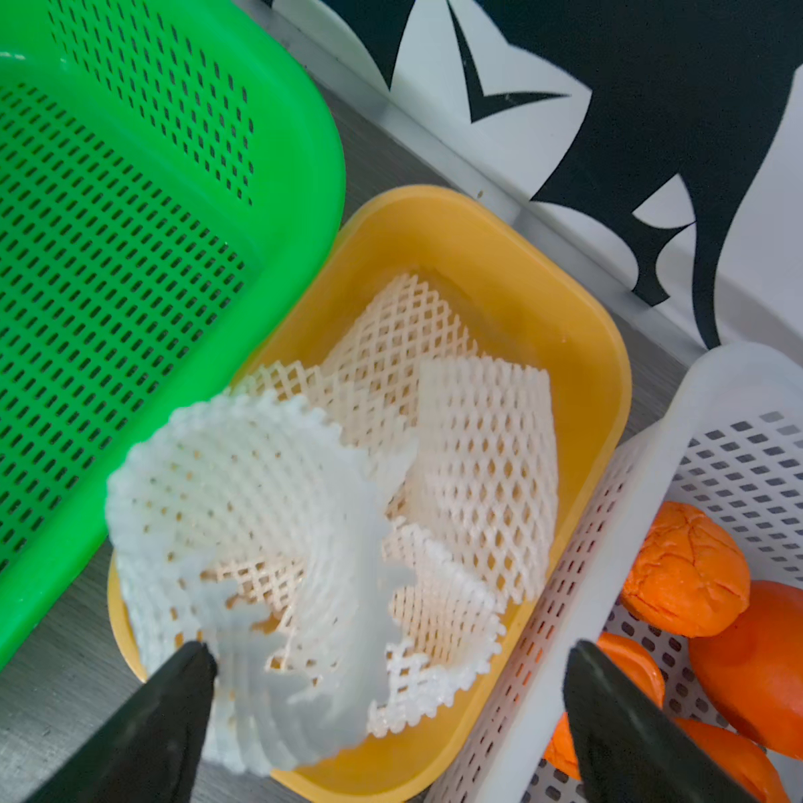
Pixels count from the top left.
**Which direction, left or right, aligns the end effector with the green basket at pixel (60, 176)?**
left

**Check the distance from my fingertips to the orange at pixel (684, 589). In cm, please. Digits only.**
19.1

**Checking: how far is the green basket from my camera right now? In cm, please. Digits only.**
24.9

**Say how the jaws should travel, in their own frame, to arrive at the yellow tub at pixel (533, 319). In cm, please.**
right 7.6; up 1.5; forward 18.6

